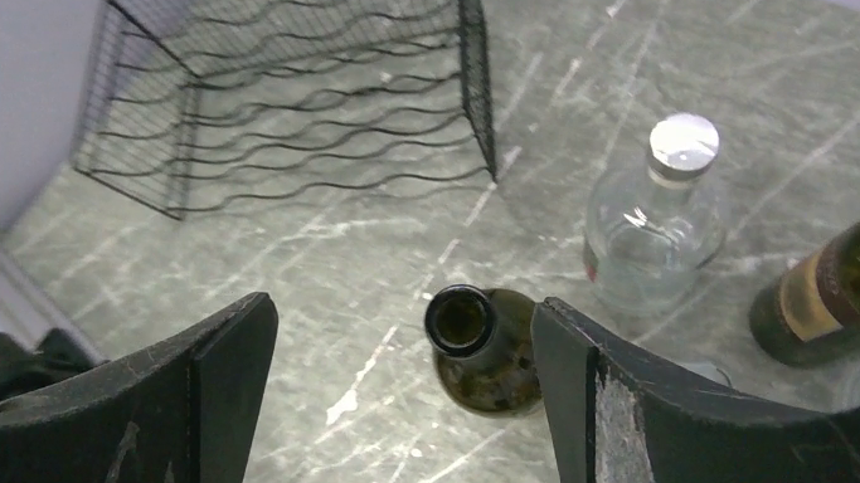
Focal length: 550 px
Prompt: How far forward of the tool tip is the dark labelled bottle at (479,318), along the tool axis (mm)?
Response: 33 mm.

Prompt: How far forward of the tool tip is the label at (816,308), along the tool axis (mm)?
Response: 97 mm.

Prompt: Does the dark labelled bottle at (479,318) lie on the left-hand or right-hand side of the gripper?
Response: Right.

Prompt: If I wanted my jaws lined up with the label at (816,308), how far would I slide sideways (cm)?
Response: Right 24 cm.

